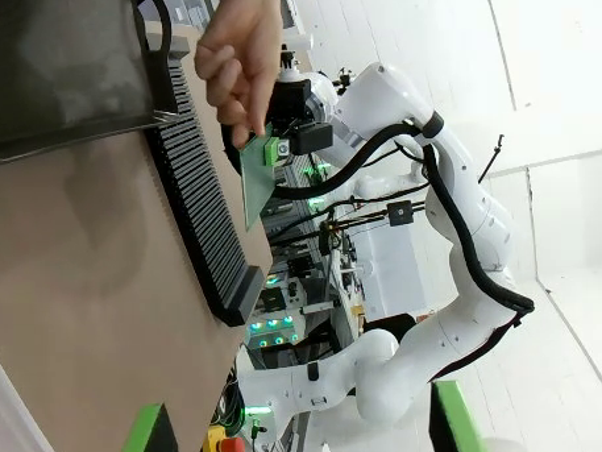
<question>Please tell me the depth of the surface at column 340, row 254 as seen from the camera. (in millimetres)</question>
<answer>around 2872 mm</answer>
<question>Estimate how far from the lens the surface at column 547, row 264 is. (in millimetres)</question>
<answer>around 4690 mm</answer>
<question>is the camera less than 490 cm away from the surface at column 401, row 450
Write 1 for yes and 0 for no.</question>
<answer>1</answer>
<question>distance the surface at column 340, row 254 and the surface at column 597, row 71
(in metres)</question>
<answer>around 3.314 m</answer>
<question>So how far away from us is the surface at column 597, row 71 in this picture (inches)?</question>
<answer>around 152.7 in</answer>
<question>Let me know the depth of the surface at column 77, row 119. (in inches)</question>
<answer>around 19.3 in</answer>
